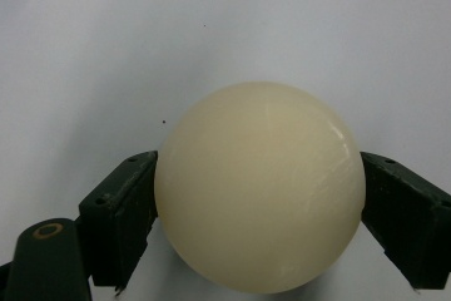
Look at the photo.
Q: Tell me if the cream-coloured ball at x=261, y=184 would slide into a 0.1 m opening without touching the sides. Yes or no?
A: Yes.
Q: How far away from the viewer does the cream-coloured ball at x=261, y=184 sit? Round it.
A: 3 in.
